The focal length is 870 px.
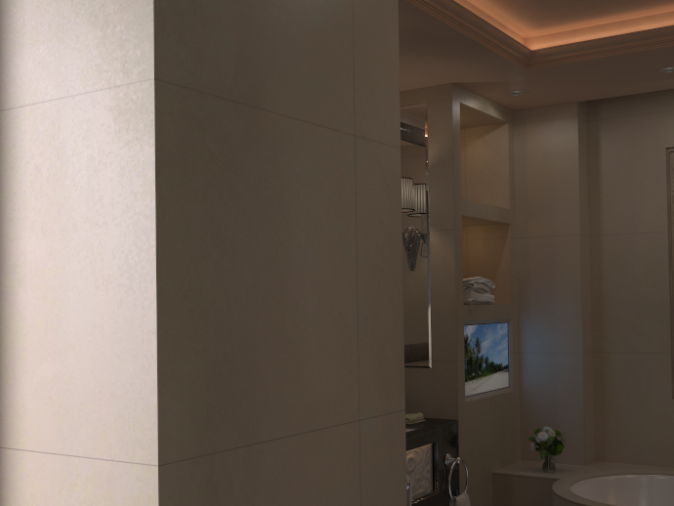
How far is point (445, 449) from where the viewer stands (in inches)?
158

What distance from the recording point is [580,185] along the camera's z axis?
15.2 ft

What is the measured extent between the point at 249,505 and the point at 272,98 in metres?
0.78

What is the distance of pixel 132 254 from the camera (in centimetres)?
147

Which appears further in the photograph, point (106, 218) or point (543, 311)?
point (543, 311)

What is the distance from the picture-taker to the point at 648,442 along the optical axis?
4503mm

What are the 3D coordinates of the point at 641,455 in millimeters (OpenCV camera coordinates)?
(1626, 1083, 4522)

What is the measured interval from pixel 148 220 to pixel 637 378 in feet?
12.2

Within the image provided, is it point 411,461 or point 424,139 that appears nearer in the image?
point 411,461

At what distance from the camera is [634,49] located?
373 cm

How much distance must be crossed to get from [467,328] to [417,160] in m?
0.88

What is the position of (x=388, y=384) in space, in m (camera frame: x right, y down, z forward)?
(0.12, 0.31, 2.01)

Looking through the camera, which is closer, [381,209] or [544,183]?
[381,209]

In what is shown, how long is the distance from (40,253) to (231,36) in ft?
1.73

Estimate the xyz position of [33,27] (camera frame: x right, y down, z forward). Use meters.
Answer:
(-0.55, -0.41, 1.63)

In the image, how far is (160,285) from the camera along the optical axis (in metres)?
1.44

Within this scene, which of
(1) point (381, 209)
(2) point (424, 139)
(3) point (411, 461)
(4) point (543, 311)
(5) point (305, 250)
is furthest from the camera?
(4) point (543, 311)

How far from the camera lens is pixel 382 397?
1991 millimetres

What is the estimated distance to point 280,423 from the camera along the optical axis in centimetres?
168

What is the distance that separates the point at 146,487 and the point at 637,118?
12.8ft

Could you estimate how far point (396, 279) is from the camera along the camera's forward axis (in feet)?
6.77

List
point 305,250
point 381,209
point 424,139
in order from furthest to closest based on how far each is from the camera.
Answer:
1. point 424,139
2. point 381,209
3. point 305,250

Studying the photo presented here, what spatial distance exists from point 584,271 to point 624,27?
1.40 meters
